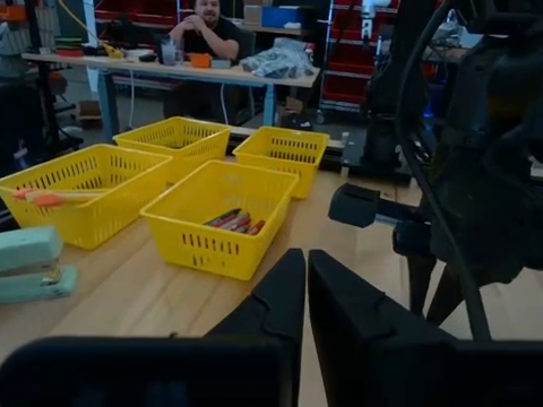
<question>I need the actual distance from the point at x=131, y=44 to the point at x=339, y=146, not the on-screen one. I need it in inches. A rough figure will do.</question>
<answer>96 inches.</answer>
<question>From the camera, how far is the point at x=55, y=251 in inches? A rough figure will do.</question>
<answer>11 inches.</answer>
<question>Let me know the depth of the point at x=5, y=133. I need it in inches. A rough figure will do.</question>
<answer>73 inches.</answer>
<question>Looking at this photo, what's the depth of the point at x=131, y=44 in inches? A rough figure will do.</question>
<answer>102 inches.</answer>
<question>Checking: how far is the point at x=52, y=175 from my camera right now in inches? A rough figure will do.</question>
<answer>16 inches.</answer>
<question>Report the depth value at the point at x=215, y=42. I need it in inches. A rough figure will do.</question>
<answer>90 inches.</answer>
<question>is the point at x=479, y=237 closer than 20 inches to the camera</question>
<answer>Yes.</answer>
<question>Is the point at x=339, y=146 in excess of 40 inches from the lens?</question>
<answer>No.</answer>
